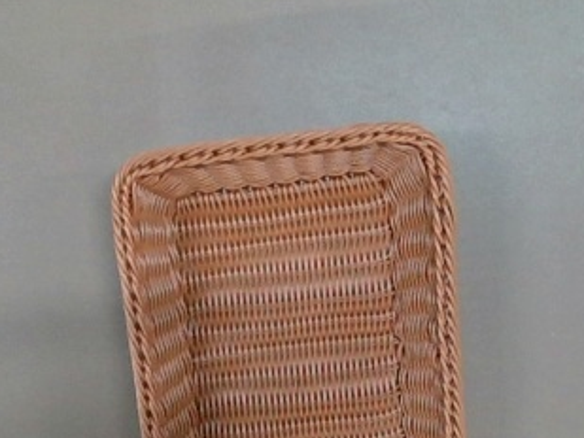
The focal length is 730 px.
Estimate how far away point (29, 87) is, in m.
0.573
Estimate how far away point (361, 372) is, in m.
0.601
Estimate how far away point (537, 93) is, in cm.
55.7
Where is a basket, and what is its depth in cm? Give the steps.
Pixel: (288, 259)
Edge pixels: (134, 370), (456, 340)
Size in pixels = √((456 − 134)² + (370 − 340)²) = 323 px
Actual size ≈ 23.9 cm
Distance from the camera = focal length × actual size ÷ size in pixels = 730 × 23.9 ÷ 323 = 54.0 cm
